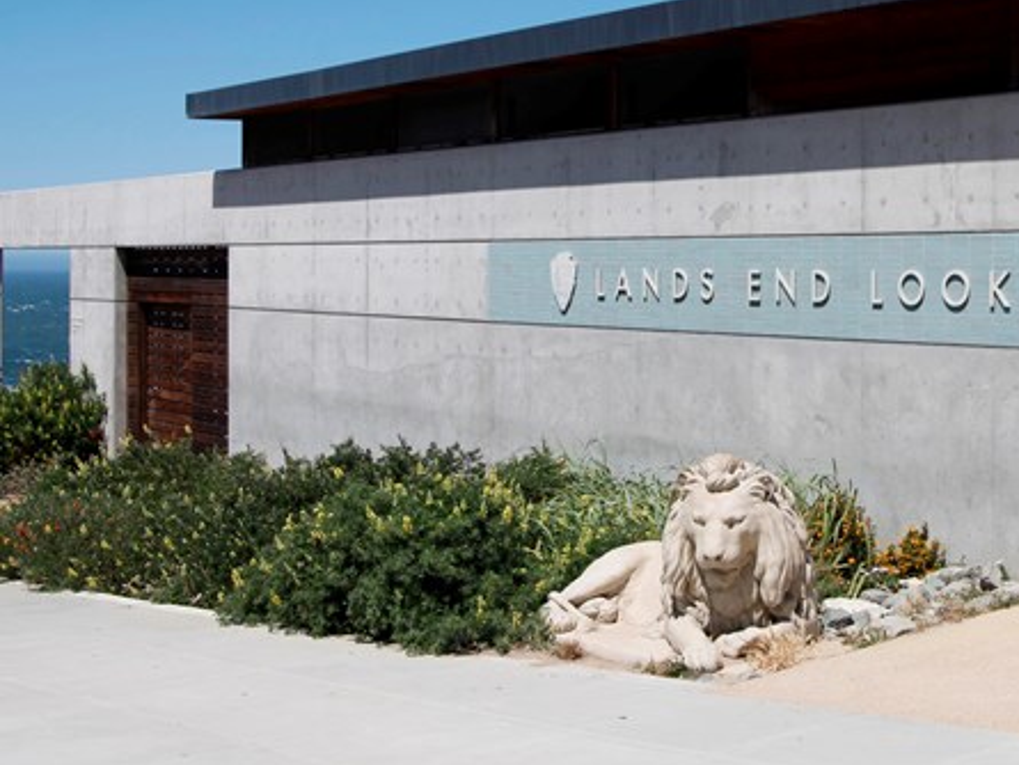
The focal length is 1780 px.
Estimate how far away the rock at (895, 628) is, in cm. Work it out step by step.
Endpoints: (876, 631), (914, 620)
Real size: about 24.9 cm
Apparent size = sqrt((914 - 876)^2 + (631 - 620)^2) = 40 px
Depth = focal length * real size / apparent size = 1780 * 24.9 / 40 = 1108.0 cm
